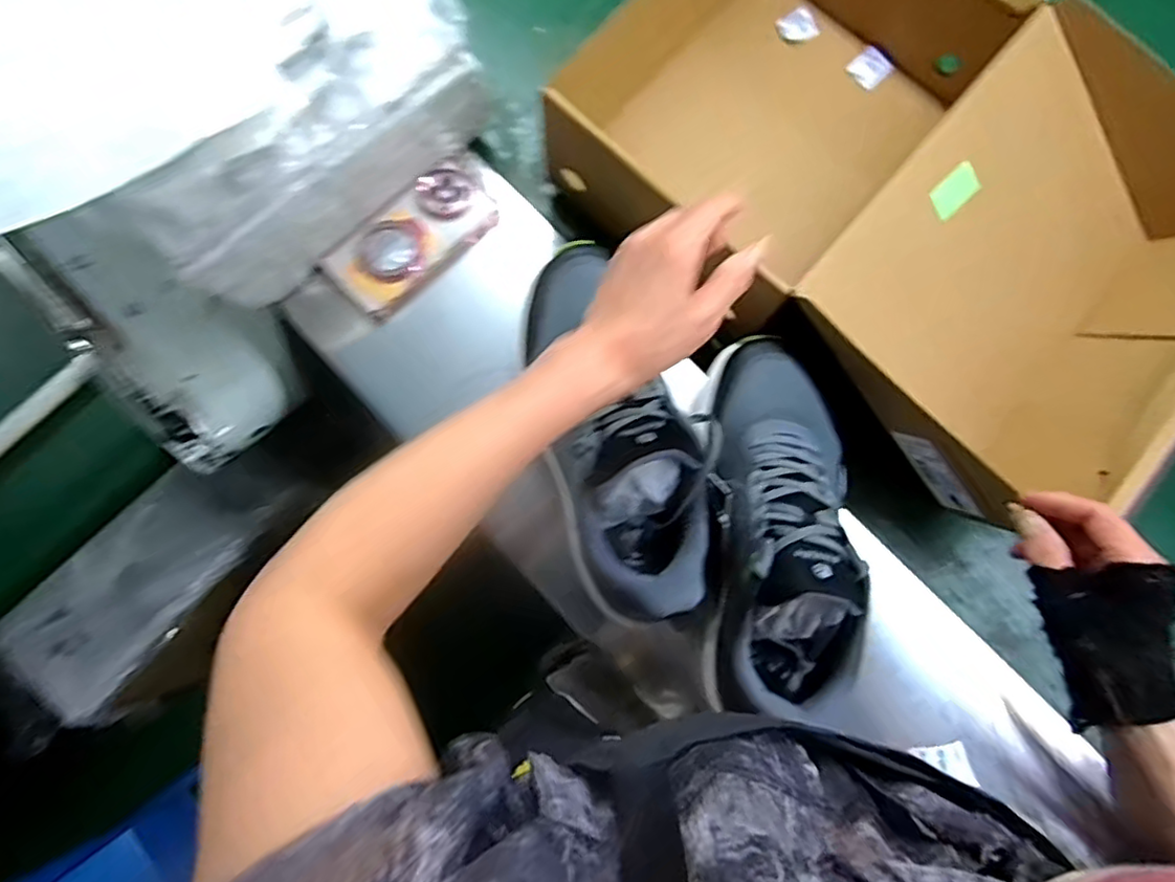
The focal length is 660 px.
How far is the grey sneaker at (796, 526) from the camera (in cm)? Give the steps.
Opposite edges: (771, 337), (791, 717)
Physical size across the line of sight ≈ 27.8 cm
Size in the image = √((791 - 771)² + (717 - 337)²) = 381 px
Distance = focal length · physical size / size in the image = 660 · 27.8 / 381 = 48.2 cm
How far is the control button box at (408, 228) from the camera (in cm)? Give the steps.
Opposite edges: (341, 292), (481, 174)
Physical size across the line of sight ≈ 17.1 cm
Size in the image = √((481 - 341)² + (292 - 174)²) = 183 px
Distance = focal length · physical size / size in the image = 660 · 17.1 / 183 = 61.7 cm
